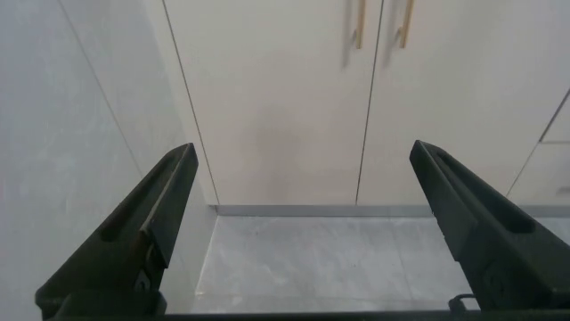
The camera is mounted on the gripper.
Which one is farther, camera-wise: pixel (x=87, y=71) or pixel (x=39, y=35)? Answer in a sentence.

Between pixel (x=87, y=71) and pixel (x=39, y=35), the object deeper in the scene is pixel (x=87, y=71).

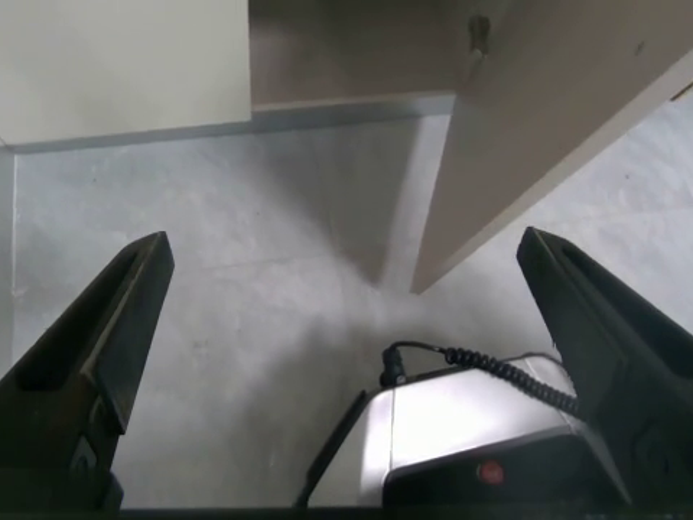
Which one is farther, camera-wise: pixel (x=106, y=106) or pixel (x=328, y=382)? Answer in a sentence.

Between pixel (x=106, y=106) and pixel (x=328, y=382), the object deeper in the scene is pixel (x=328, y=382).

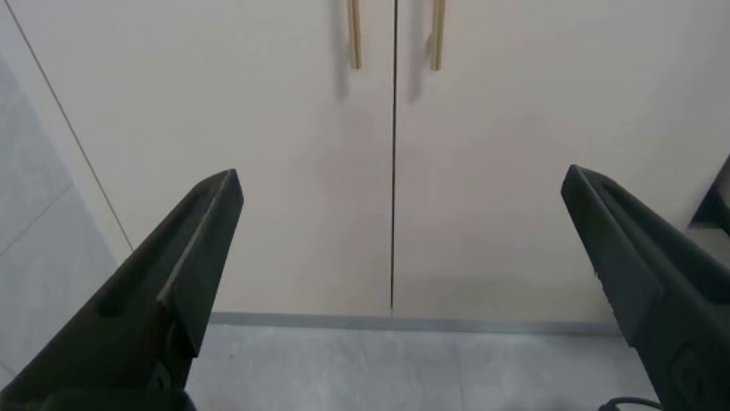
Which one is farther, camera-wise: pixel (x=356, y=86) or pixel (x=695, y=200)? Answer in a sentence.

Between pixel (x=356, y=86) and pixel (x=695, y=200), the object deeper in the scene is pixel (x=695, y=200).

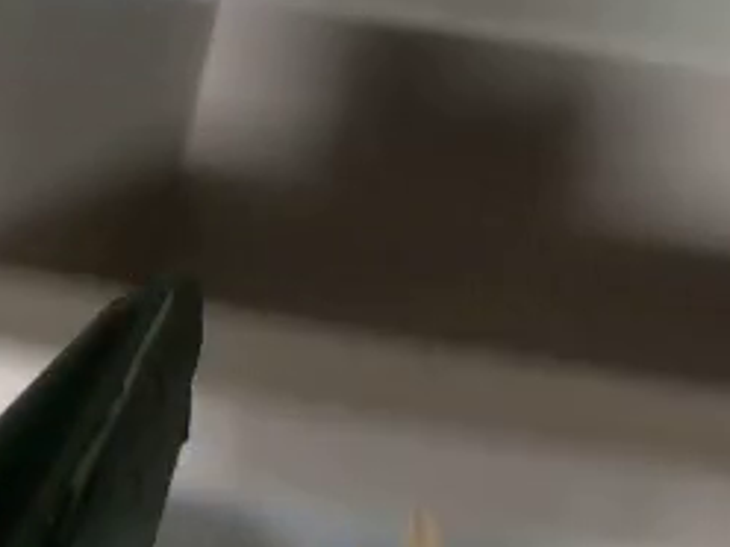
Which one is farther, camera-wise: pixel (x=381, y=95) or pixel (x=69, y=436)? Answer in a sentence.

Between pixel (x=381, y=95) and pixel (x=69, y=436), the object deeper in the scene is pixel (x=381, y=95).

